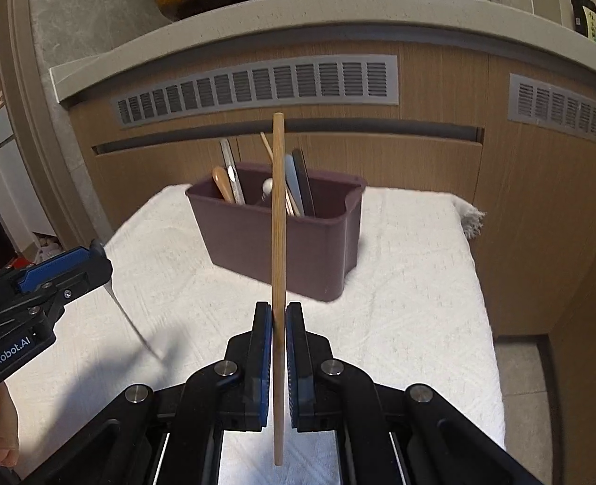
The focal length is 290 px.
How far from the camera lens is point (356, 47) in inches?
14.17

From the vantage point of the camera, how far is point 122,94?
488 millimetres

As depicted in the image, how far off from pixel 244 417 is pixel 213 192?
1.027 feet

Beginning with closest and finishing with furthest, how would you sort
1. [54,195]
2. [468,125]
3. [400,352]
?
1. [400,352]
2. [468,125]
3. [54,195]

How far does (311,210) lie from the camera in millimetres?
315

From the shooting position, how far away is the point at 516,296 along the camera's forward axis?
551 millimetres

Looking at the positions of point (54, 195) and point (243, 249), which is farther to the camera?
point (54, 195)

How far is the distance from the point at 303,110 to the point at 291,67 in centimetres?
7.6

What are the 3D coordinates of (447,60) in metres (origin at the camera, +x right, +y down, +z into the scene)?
(0.232, -0.270, 0.332)

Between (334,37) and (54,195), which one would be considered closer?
(334,37)

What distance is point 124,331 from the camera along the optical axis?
0.920ft

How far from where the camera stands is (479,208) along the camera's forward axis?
0.459 meters

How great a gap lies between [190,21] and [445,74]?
41.9 cm

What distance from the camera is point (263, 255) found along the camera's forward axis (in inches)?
11.81

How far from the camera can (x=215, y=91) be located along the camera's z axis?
1.488 ft

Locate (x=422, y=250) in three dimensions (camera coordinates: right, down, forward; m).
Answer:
(0.160, 0.011, 0.349)

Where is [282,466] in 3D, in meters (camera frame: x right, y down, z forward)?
(-0.008, 0.168, 0.170)

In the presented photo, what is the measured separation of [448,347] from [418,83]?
367mm

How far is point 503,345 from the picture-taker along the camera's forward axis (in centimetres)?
70.8

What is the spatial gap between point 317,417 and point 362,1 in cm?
45.3

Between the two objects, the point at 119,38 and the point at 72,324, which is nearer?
the point at 72,324

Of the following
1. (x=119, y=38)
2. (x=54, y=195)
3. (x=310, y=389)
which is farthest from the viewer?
(x=119, y=38)

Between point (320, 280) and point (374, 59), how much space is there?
1.105 feet
